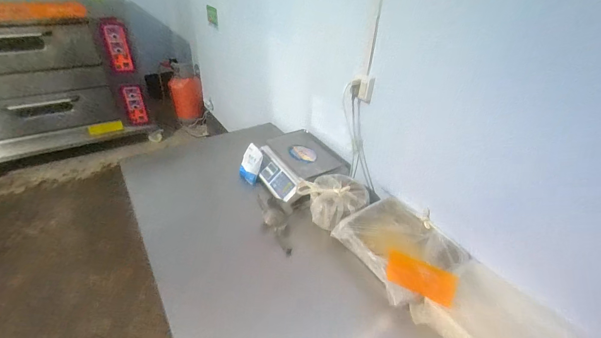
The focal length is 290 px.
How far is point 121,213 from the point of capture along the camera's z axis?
2.037 m

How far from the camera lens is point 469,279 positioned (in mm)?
863

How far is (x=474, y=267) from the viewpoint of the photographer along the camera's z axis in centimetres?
85.8

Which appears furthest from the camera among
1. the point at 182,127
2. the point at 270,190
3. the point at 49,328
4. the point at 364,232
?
the point at 182,127

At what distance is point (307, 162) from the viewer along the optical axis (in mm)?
1203

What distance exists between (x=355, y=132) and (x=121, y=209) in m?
1.819

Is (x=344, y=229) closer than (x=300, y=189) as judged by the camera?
Yes

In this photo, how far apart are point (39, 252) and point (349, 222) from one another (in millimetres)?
1976

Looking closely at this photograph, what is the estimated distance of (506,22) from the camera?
748mm

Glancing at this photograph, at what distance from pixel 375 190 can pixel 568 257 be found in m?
0.575

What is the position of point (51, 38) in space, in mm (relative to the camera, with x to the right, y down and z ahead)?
(-1740, -911, 2037)

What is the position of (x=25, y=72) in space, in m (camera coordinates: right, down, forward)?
(-1.948, -0.681, 2.060)

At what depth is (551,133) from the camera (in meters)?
0.733

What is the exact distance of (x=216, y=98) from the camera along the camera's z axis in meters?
2.504

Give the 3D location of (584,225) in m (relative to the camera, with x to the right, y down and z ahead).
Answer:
(0.654, 0.130, 0.670)

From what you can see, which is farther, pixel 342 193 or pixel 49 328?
pixel 49 328

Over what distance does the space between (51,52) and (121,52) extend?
42.9 cm

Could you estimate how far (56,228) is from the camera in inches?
75.21

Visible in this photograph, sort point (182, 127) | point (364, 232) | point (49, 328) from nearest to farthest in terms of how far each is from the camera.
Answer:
1. point (364, 232)
2. point (49, 328)
3. point (182, 127)

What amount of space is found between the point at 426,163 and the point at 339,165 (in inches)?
12.46

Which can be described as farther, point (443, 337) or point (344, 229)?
point (344, 229)

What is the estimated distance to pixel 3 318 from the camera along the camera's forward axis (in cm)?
148.4

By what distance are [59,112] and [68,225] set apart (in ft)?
3.102
